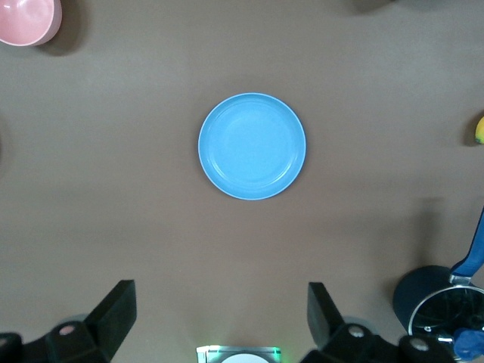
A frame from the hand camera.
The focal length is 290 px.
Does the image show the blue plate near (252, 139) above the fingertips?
yes
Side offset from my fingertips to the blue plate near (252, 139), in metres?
0.032 m right
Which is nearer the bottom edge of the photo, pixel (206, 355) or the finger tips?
pixel (206, 355)
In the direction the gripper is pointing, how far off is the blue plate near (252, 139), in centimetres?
40.6 cm
